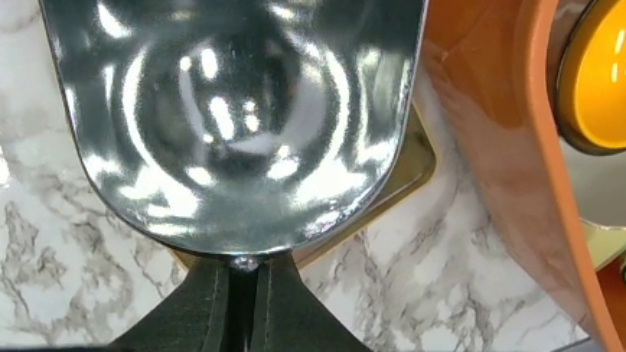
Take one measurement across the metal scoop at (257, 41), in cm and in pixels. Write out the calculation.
Physical size ≈ 6.3 cm
Endpoints: (49, 41), (420, 41)
Size in pixels = 420 − 49 = 371 px
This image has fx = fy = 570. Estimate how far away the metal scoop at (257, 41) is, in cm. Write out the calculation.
Distance from the camera = focal length × physical size / size in pixels = 570 × 6.3 / 371 = 9.7 cm
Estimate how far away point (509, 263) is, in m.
0.54
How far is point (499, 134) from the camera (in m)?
0.32
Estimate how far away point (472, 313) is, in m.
0.55
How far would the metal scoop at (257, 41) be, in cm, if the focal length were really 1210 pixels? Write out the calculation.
Distance from the camera = focal length × physical size / size in pixels = 1210 × 6.3 / 371 = 20.5 cm
